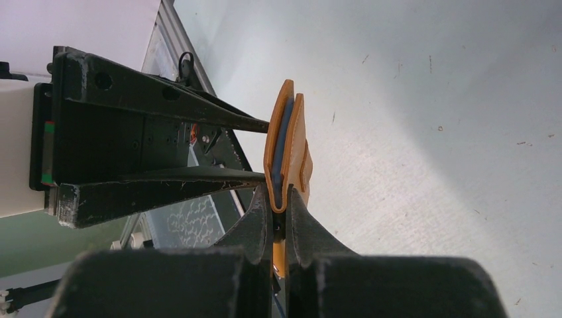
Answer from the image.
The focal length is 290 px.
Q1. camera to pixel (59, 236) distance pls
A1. 1612 millimetres

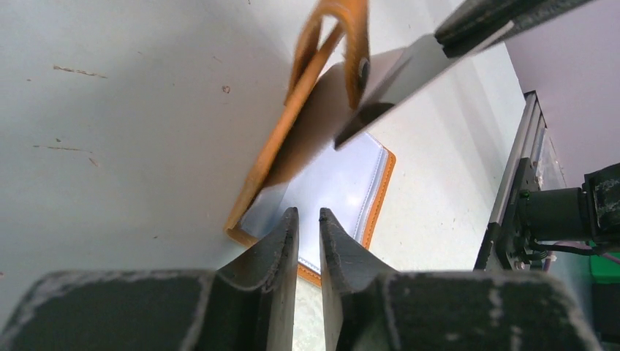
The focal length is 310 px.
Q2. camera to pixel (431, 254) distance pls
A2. 253 millimetres

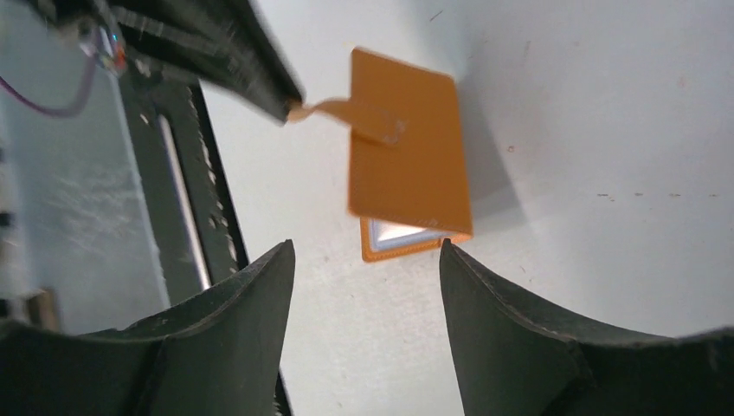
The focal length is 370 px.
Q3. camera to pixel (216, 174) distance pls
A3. 369 millimetres

